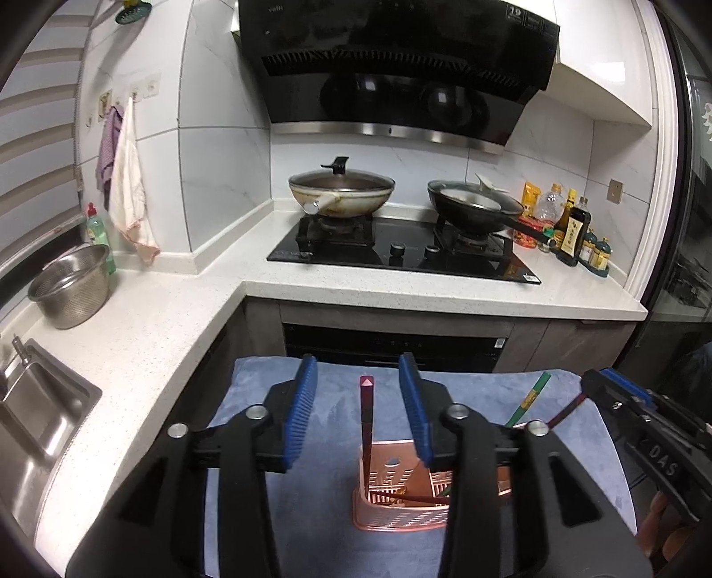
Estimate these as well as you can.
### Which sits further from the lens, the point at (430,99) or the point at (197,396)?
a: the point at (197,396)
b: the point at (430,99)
b

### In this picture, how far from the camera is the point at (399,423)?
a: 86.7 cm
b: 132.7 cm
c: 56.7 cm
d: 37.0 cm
d

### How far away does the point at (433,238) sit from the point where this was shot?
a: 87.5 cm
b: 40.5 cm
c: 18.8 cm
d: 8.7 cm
a

